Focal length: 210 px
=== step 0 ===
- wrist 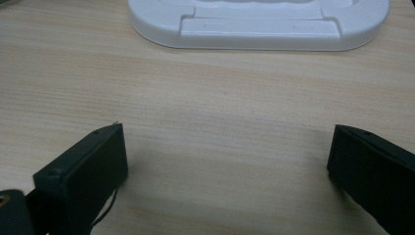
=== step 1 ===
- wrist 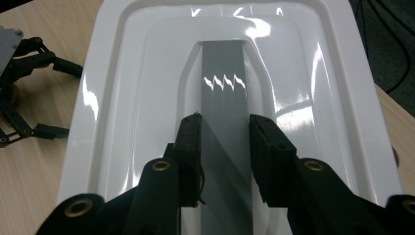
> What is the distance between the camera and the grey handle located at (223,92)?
0.120 m.
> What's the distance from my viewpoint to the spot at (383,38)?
1.138 m.
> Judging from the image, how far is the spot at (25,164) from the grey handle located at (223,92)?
0.306 m.
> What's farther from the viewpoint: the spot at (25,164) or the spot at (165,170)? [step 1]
The spot at (25,164).
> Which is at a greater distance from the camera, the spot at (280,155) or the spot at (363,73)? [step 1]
The spot at (363,73).
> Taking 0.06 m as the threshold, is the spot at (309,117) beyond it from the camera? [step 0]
Yes.
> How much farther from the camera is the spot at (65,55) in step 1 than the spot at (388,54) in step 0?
0.217 m.
